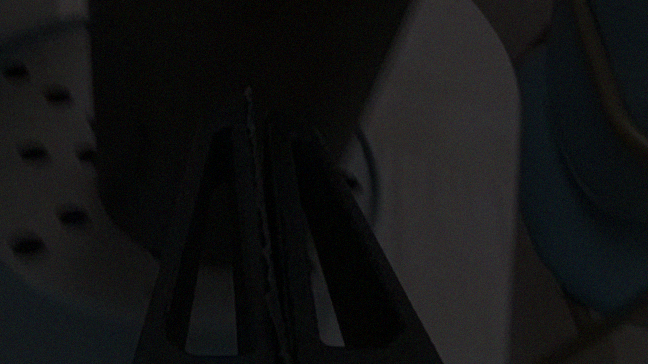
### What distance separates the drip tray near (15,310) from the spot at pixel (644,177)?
67.2 centimeters

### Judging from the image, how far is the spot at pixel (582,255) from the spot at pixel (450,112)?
58.9 centimeters

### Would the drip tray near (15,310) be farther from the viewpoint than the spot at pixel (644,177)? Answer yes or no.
no

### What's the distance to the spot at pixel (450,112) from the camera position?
35.8 centimeters

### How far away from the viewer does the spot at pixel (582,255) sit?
89.4 centimeters

